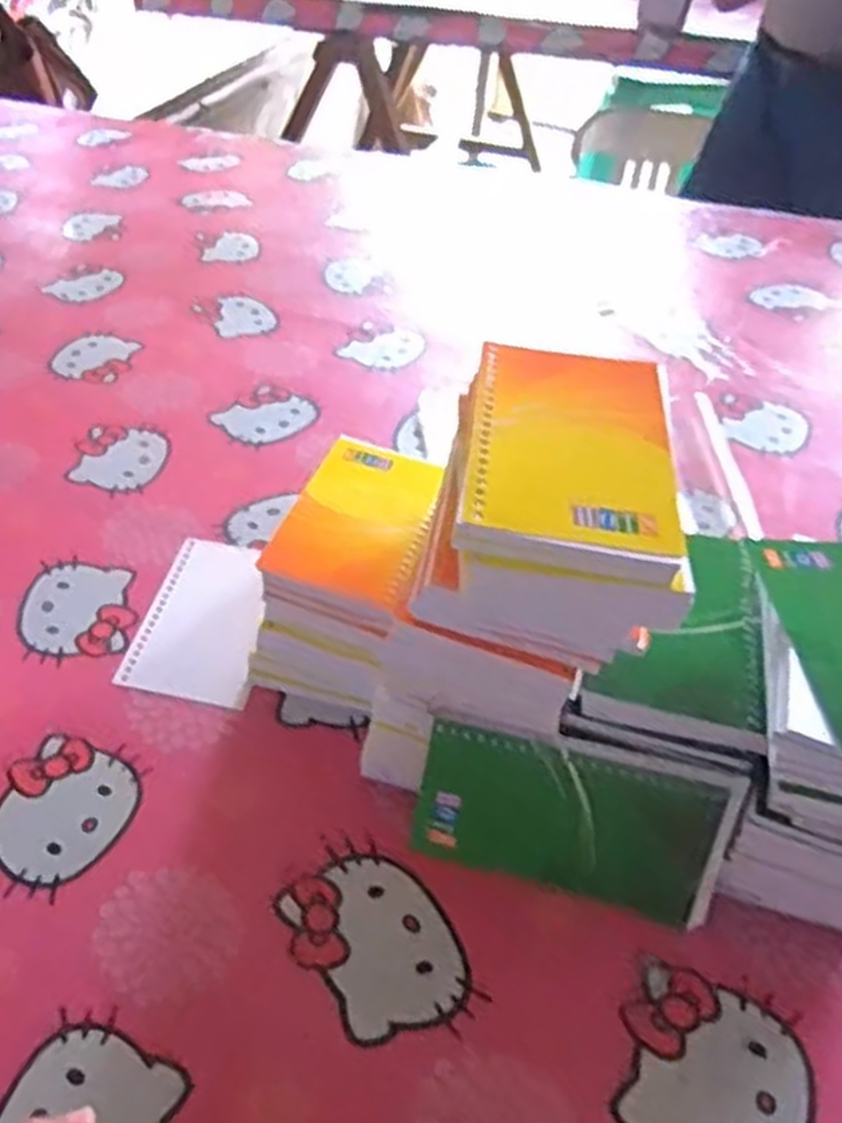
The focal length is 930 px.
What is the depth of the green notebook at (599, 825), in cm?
43.3
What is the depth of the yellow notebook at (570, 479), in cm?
38.7
